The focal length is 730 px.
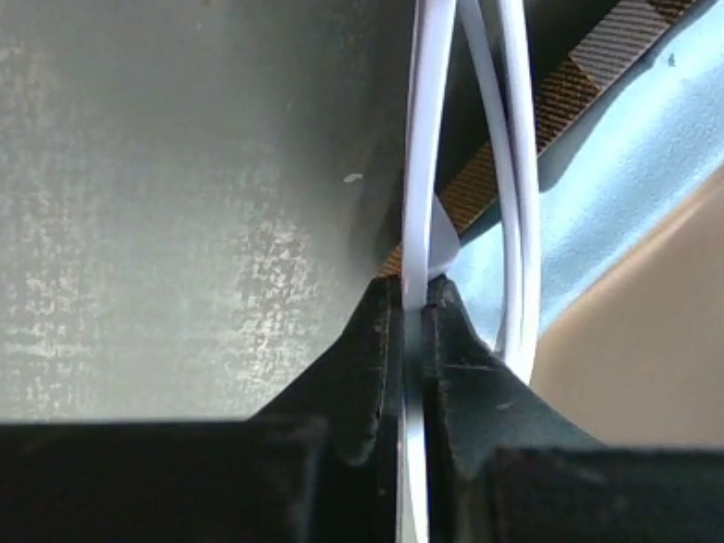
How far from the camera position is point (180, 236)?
0.158m

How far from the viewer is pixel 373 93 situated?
0.147m

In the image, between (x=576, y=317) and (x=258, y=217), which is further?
(x=576, y=317)

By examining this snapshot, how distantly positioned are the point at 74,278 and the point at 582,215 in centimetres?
11.1

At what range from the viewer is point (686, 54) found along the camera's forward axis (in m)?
0.131

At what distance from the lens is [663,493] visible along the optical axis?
0.032 meters

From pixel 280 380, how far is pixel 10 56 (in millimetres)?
114

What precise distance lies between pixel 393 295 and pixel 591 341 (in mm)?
94

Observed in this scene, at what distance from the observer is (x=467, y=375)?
94 mm

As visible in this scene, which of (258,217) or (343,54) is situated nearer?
(343,54)

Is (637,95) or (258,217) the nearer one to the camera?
(637,95)

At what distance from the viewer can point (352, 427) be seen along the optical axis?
0.078m

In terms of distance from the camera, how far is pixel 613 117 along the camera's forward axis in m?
0.139

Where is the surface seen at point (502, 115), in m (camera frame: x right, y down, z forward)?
(0.024, -0.027, 0.122)

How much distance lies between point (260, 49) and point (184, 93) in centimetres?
1.6

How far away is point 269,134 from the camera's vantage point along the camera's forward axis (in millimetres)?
146

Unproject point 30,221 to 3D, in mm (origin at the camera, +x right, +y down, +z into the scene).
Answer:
(-64, -10, 143)

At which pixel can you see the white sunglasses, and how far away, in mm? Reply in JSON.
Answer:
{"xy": [434, 75], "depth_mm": 102}
